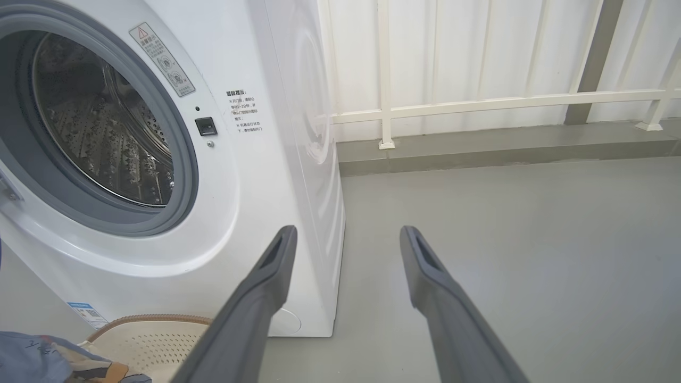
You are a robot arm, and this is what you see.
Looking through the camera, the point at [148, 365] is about 0.51 meters away.
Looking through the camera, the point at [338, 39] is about 0.99 meters away.
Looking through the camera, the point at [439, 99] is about 1.10 meters away.
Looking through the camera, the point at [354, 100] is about 1.11 meters away.
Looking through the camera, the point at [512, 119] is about 1.20 meters away.
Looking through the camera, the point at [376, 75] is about 1.05 meters away.
